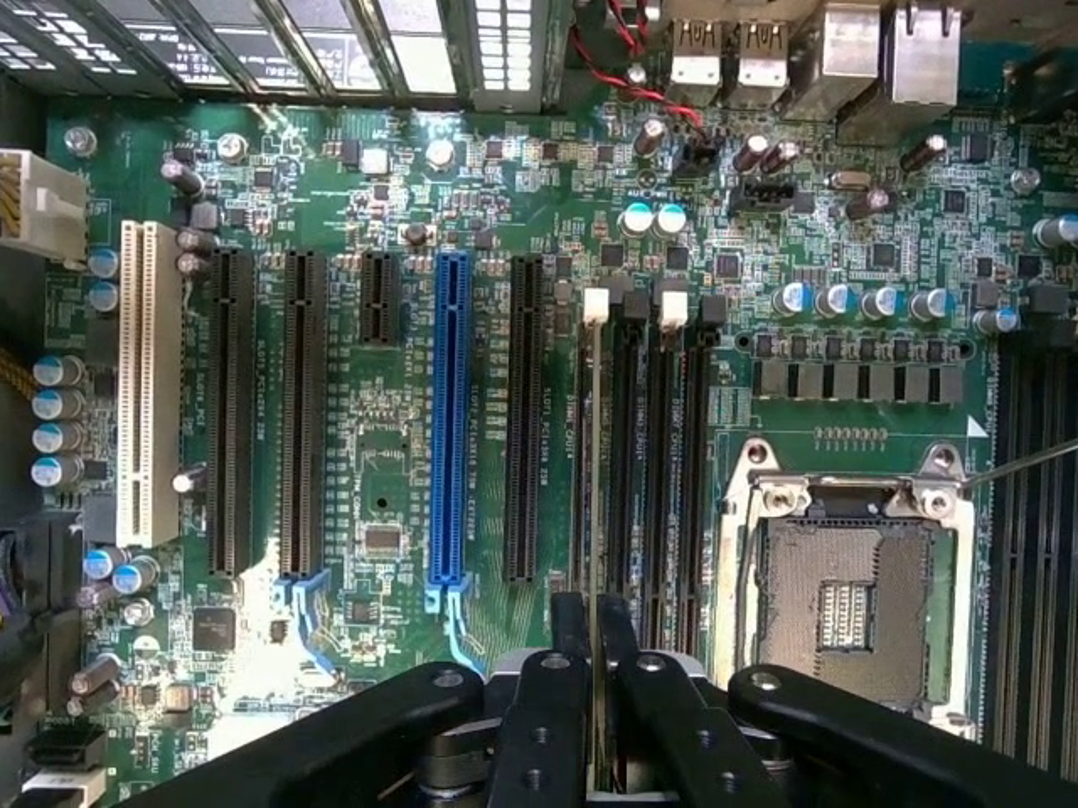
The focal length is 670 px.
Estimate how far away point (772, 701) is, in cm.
9.8
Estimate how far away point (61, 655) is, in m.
0.177
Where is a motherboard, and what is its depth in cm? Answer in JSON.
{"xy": [388, 489], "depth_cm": 18.9}
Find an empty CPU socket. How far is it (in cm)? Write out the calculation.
Pixel: (843, 600)
Edges: (718, 568), (972, 578)
Size in the image = sqrt((972 - 718)**2 + (578 - 568)**2) = 254 px
Actual size ~ 7.6 cm
Depth = focal length * actual size / size in the image = 670 * 7.6 / 254 = 20.0 cm
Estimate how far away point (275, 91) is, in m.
0.181
